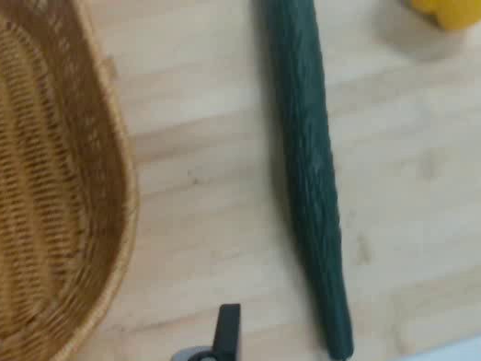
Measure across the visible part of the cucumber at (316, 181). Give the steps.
Real span ≈ 3.6 cm
Edge pixels: (287, 185), (335, 179)
Apparent span = √((335 − 287)² + (185 − 179)²) = 48 px
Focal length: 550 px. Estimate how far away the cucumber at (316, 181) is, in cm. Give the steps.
Depth = focal length × real span ÷ apparent span = 550 × 3.6 ÷ 48 = 41.2 cm
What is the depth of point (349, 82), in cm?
44.8
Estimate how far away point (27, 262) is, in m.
0.399
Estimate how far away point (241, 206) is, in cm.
42.1
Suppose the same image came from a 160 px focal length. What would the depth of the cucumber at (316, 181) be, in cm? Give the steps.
Depth = focal length × real span ÷ apparent span = 160 × 3.6 ÷ 48 = 12.0 cm
